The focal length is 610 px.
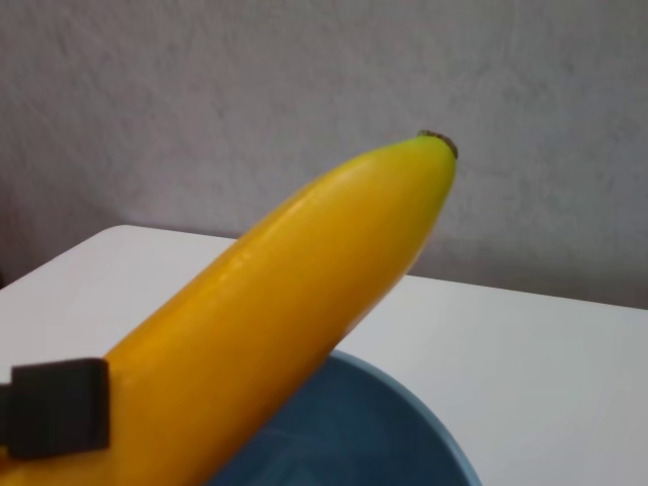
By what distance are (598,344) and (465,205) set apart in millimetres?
164

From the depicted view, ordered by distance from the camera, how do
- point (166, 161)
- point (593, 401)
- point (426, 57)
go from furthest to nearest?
1. point (166, 161)
2. point (426, 57)
3. point (593, 401)

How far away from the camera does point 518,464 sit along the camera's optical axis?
1.227 ft

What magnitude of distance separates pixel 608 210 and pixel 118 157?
0.55 m

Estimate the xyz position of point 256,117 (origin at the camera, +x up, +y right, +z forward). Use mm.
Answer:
(129, -76, 625)

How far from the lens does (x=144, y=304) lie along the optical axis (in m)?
0.62

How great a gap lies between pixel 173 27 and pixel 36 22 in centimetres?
19.9

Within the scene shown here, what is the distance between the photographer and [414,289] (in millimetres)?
566

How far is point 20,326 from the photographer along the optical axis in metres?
0.62

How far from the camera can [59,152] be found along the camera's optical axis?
2.643 ft

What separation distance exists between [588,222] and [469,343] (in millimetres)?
142

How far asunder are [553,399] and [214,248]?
0.42 m

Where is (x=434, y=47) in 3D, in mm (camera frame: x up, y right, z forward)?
(161, 85, 504)

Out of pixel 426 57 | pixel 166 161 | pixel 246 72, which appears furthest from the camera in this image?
pixel 166 161

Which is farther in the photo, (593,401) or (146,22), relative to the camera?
(146,22)

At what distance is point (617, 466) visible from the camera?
36.2 cm

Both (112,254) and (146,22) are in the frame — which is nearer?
(146,22)

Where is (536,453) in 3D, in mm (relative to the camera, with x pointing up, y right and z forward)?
(-128, 126, 379)

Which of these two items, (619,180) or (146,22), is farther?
(146,22)

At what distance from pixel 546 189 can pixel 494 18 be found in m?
0.14

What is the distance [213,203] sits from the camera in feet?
2.34

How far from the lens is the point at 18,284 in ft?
2.33

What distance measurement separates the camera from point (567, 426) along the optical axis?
15.53 inches
